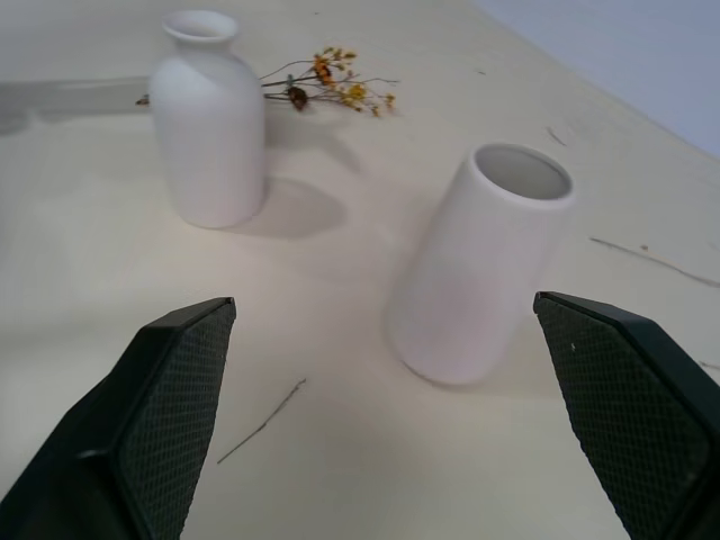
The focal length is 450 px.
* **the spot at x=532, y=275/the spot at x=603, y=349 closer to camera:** the spot at x=603, y=349
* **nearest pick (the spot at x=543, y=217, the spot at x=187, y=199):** the spot at x=543, y=217
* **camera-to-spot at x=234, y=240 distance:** 333 mm
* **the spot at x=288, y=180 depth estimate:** 384 mm
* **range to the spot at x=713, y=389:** 62 mm
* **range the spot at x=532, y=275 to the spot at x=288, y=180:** 233 mm
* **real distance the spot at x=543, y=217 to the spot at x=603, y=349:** 128 mm
